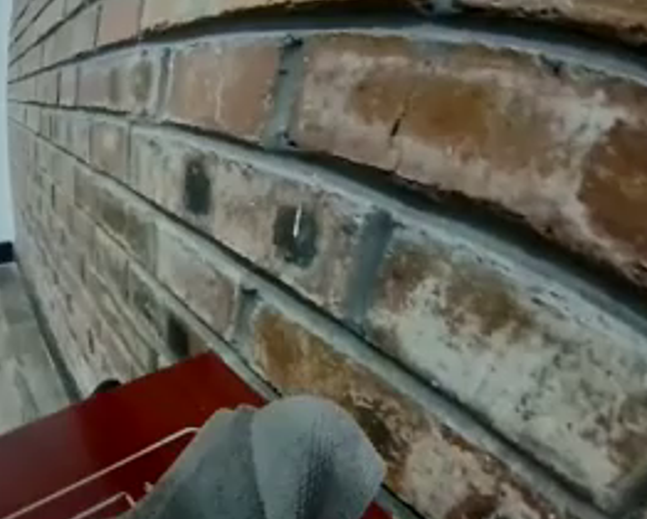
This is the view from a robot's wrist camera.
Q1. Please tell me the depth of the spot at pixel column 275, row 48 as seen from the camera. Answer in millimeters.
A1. 163 mm.

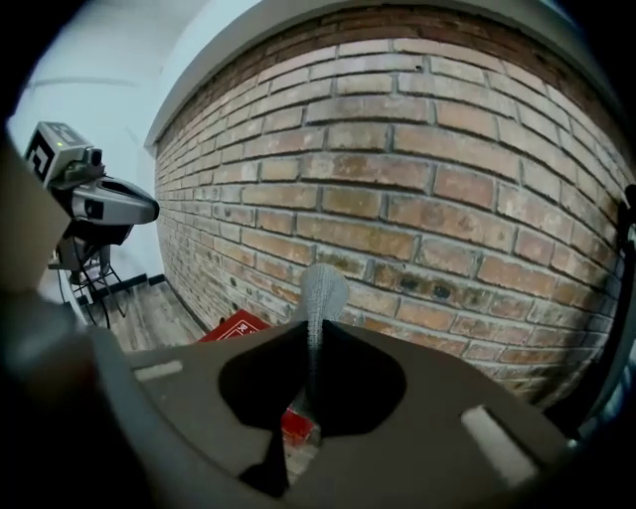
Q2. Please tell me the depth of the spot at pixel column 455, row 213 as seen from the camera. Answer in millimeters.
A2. 184 mm.

